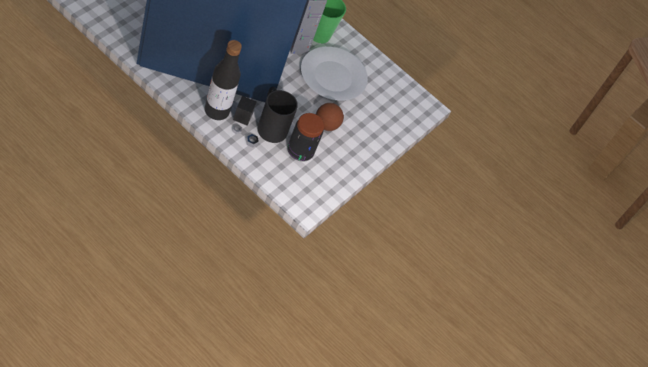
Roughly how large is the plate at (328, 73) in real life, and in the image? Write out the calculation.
Actual span ≈ 16.4 cm
Endpoints: (302, 73), (366, 73)
Apparent span = 366 - 302 = 64 px
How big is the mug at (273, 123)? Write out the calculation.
Actual span ≈ 12.4 cm
Endpoints: (268, 141), (285, 91)
Apparent span = sqrt((285 - 268)^2 + (141 - 91)^2) = 53 px
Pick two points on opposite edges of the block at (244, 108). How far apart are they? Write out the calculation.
Actual span ≈ 6.1 cm
Endpoints: (239, 122), (249, 98)
Apparent span = sqrt((249 - 239)^2 + (122 - 98)^2) = 26 px
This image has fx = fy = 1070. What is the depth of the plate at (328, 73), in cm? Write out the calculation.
Depth = focal length * actual span / apparent span = 1070 * 16.4 / 64 = 274.2 cm
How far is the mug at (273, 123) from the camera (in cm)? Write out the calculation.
Depth = focal length * actual span / apparent span = 1070 * 12.4 / 53 = 250.3 cm
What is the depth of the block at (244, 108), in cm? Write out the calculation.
Depth = focal length * actual span / apparent span = 1070 * 6.1 / 26 = 251.0 cm
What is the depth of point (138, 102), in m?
3.290
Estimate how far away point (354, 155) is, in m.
2.516
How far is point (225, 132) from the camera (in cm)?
246.0
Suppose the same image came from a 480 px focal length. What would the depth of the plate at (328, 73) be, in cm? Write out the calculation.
Depth = focal length * actual span / apparent span = 480 * 16.4 / 64 = 123.0 cm
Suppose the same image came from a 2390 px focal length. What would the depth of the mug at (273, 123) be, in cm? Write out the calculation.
Depth = focal length * actual span / apparent span = 2390 * 12.4 / 53 = 559.2 cm
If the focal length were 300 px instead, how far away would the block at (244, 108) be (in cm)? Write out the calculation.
Depth = focal length * actual span / apparent span = 300 * 6.1 / 26 = 70.4 cm
